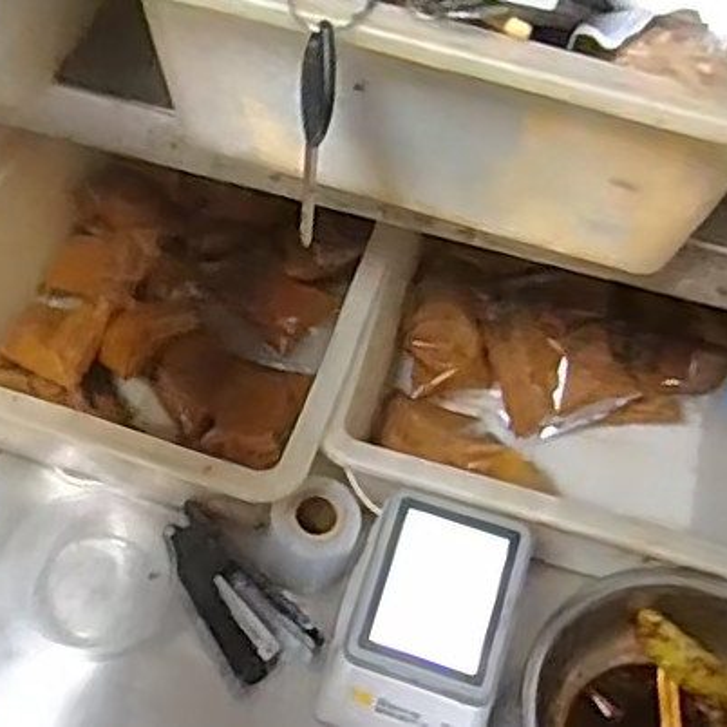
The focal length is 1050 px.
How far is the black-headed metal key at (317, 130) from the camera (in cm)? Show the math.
Edges: (314, 28), (311, 245)
Physical size ≈ 7.8 cm
Apparent size = √((314 - 311)² + (245 - 28)²) = 217 px
Depth = focal length · physical size / apparent size = 1050 · 7.8 / 217 = 37.7 cm
